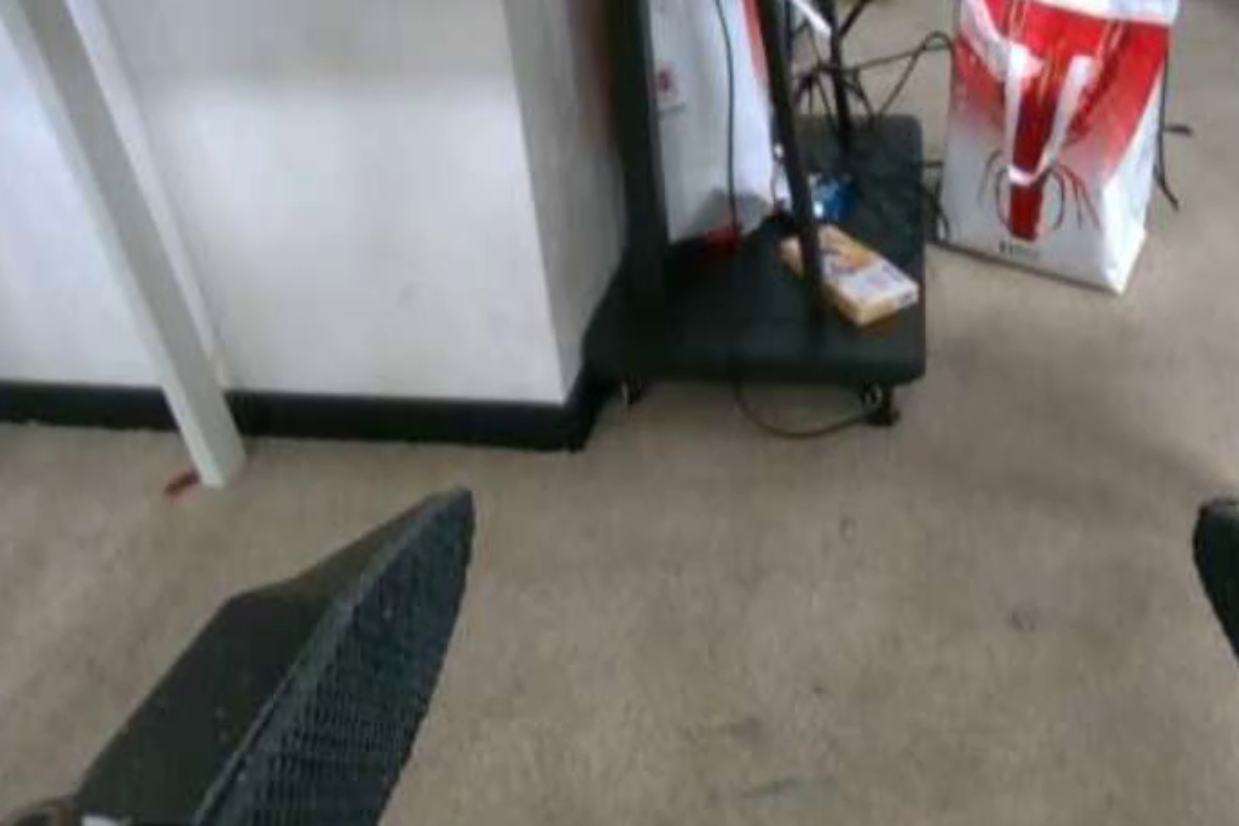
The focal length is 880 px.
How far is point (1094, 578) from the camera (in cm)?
86.7
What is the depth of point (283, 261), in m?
1.001
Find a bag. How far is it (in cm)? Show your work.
Location: (1056, 62)
Edge pixels: (951, 109), (1153, 139)
Span in the image = √((1153 - 951)² + (139 - 109)²) = 204 px
Actual span ≈ 27.6 cm
Depth = focal length · actual span / span in the image = 880 · 27.6 / 204 = 119.1 cm
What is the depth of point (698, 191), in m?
1.107
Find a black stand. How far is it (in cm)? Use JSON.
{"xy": [700, 316], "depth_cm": 109.5}
